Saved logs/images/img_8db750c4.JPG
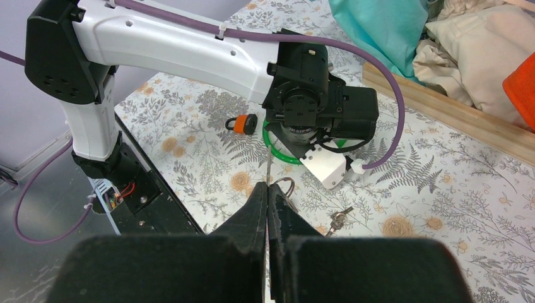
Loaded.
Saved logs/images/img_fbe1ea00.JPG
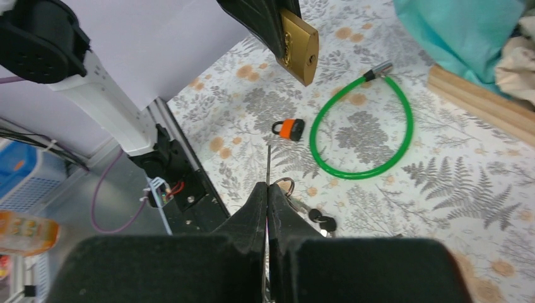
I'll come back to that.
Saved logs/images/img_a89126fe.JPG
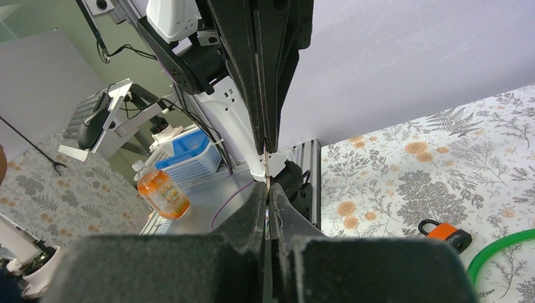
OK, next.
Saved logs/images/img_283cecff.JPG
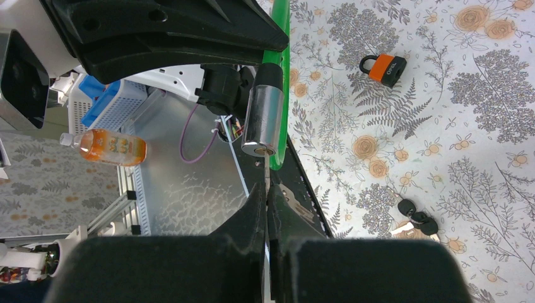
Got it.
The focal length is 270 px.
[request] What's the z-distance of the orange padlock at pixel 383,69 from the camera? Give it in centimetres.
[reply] about 43.0 cm
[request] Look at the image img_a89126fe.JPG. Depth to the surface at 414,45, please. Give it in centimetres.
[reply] about 65.3 cm
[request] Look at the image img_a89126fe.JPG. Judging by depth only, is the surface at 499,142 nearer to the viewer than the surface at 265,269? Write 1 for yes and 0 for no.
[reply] 0
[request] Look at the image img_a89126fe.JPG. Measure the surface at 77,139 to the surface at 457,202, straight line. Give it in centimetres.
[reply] about 74.2 cm
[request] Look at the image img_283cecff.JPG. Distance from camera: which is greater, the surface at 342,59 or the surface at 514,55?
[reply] the surface at 342,59
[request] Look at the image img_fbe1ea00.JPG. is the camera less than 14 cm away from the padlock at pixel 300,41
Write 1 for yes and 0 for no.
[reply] 0
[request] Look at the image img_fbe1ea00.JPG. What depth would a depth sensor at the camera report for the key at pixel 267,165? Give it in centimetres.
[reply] about 55.1 cm
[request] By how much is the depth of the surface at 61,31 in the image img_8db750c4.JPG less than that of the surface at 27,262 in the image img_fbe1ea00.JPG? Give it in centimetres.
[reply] 48.0 cm
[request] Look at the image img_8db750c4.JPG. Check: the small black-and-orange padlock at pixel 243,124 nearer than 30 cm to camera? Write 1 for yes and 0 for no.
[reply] 0
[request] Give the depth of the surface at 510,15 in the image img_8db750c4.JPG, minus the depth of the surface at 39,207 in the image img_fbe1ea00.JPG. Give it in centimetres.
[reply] -37.8 cm
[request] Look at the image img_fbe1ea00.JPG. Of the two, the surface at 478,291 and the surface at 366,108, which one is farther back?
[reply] the surface at 366,108
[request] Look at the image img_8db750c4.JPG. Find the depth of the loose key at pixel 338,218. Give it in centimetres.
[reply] about 45.6 cm
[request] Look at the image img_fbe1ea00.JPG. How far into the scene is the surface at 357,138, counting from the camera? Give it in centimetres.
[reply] about 51.6 cm
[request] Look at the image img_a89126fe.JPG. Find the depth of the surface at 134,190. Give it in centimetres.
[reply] about 233.7 cm
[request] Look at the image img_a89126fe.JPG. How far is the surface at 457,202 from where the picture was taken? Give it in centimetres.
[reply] about 46.6 cm
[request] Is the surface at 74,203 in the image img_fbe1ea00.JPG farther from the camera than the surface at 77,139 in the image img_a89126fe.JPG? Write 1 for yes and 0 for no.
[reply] 1
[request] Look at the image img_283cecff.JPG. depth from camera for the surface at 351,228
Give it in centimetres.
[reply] about 43.5 cm
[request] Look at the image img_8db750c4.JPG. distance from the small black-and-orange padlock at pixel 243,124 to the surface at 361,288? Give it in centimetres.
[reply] about 56.0 cm
